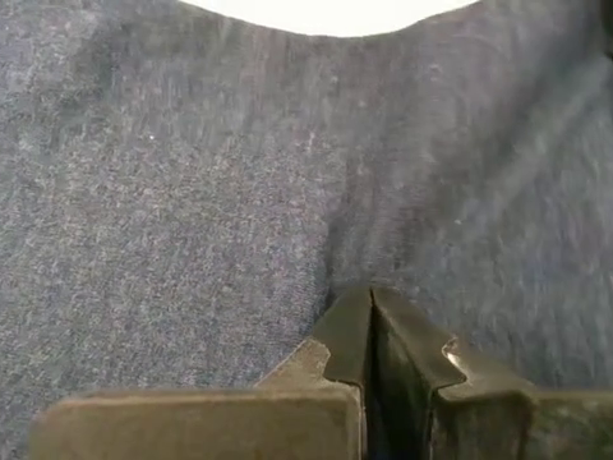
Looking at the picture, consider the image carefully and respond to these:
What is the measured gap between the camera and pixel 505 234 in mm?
120

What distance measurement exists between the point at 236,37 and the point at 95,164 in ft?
0.236

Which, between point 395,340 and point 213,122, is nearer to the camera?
point 395,340

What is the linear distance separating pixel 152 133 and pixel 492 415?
0.138 m

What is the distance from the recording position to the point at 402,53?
159 mm

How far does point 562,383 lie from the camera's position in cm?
10.1

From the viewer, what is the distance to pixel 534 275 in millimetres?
114

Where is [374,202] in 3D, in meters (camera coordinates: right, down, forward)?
(0.022, -0.009, 0.129)

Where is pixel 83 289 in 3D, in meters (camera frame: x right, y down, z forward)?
(-0.065, 0.017, 0.123)

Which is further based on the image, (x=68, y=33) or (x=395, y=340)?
(x=68, y=33)

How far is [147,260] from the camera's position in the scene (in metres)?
0.126

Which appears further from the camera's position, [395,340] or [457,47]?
[457,47]

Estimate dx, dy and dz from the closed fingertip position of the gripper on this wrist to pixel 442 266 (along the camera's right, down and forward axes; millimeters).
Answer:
(23, -10, 9)

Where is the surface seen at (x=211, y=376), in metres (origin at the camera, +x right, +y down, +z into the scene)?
(-0.025, 0.038, 0.109)

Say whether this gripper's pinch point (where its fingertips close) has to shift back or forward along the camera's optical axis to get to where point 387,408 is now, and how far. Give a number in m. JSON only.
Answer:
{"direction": "back", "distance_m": 0.026}

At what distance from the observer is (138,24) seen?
6.37 inches

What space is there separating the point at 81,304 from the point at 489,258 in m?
0.119

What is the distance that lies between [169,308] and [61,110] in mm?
88

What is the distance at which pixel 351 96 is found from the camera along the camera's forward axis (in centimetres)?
15.2

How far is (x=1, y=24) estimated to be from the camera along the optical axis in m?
0.164

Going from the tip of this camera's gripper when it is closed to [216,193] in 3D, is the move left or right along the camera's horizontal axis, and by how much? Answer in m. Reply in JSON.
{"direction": "left", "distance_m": 0.045}

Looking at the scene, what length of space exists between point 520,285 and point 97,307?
4.75 inches

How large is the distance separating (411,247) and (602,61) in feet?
0.353

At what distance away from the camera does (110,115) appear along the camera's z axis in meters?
0.151

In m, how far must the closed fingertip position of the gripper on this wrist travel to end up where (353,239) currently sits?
0.023
